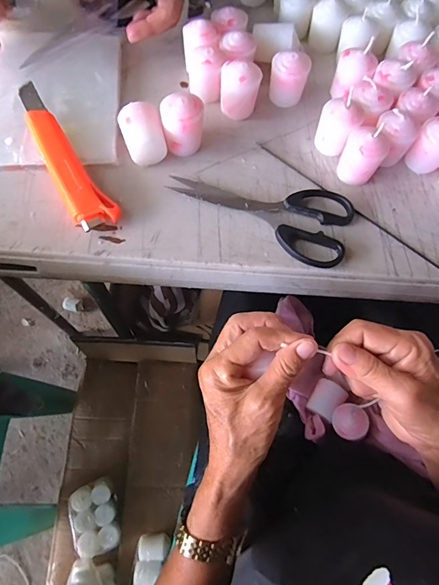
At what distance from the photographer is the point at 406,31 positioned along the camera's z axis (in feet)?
1.332

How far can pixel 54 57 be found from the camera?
407 mm

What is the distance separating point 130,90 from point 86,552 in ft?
2.334

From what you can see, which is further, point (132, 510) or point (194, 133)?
point (132, 510)

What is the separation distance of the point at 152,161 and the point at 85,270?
0.394 feet

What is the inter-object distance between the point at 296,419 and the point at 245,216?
9.47 inches

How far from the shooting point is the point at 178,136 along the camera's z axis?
1.160 ft

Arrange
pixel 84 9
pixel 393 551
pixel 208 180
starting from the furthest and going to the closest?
pixel 84 9 > pixel 208 180 > pixel 393 551

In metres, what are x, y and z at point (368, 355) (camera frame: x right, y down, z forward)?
(0.107, 0.046, 0.277)

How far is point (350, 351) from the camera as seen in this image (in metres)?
0.277

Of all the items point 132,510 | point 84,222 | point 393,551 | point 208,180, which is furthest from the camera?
point 132,510

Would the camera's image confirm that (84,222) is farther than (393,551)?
Yes

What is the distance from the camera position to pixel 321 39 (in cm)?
43.8

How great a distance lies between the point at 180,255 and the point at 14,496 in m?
0.887

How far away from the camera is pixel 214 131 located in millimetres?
397

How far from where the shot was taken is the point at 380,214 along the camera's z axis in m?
0.365

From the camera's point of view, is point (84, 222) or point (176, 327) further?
point (176, 327)

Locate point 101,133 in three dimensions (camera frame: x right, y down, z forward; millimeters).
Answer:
(-114, -155, 373)

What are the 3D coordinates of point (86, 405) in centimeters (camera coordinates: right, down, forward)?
(-26.8, 22.8, 77.7)

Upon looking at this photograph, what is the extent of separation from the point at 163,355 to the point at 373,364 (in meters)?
0.582

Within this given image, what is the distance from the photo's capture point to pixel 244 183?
37.1 centimetres

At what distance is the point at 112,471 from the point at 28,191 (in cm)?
59.8

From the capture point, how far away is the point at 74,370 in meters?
1.022
